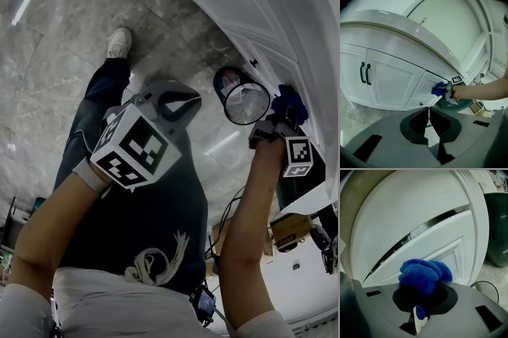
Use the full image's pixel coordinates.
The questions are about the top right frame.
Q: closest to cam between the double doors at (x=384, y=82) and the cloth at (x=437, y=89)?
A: The double doors.
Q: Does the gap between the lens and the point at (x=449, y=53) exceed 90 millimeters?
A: Yes.
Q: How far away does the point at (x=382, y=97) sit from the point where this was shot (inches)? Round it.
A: 11 inches.
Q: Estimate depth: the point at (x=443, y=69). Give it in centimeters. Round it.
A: 27 centimeters.
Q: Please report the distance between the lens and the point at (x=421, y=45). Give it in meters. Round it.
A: 0.17 meters.
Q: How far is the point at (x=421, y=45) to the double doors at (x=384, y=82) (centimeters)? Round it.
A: 24 centimeters.
